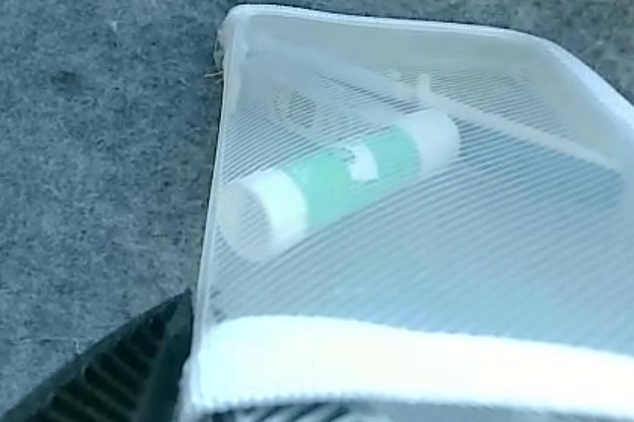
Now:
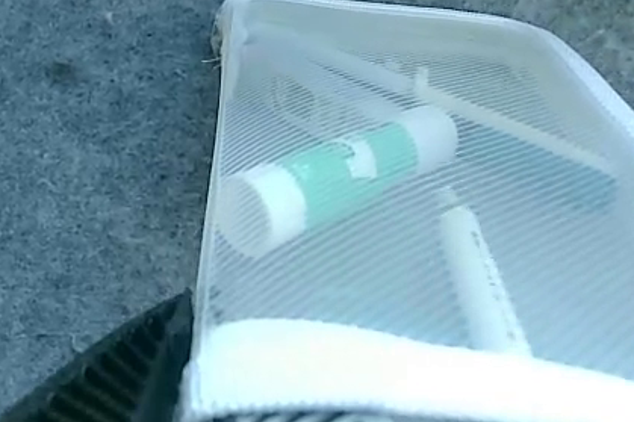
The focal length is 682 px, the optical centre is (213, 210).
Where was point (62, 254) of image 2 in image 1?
[66, 260]
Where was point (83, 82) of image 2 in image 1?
[88, 90]
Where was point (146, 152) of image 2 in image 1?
[150, 159]
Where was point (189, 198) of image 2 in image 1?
[192, 206]
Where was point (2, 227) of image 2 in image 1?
[6, 233]
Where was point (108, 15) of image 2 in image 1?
[113, 24]
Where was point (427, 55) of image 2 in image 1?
[428, 64]
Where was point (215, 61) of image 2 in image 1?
[217, 75]
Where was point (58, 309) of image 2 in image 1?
[62, 314]
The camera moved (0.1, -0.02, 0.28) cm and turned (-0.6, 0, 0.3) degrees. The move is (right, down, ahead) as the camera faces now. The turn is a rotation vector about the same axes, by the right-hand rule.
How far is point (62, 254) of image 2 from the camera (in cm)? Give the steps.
In image 1: (66, 260)
Lens distortion: small
With the camera's turn undone = (66, 260) rotated by (0.6, 0, -0.3) degrees = (66, 254)
Shift in x = 66 - 62 = 4 px, too small to triangulate
Depth ~ 26.5 cm
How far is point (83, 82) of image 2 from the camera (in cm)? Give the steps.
In image 1: (88, 90)
Lens distortion: small
With the camera's turn undone = (88, 90) rotated by (0.6, 0, -0.3) degrees = (87, 83)
Shift in x = 87 - 83 = 4 px, too small to triangulate
Depth ~ 27.4 cm
